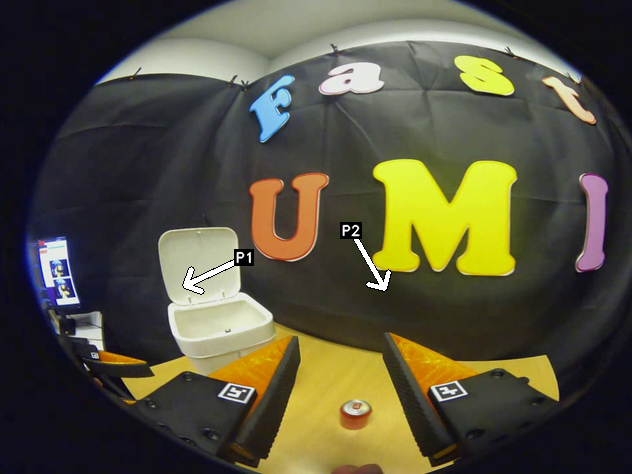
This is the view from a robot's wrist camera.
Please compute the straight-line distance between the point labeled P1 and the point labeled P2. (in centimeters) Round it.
50cm

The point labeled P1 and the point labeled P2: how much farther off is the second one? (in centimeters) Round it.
8cm

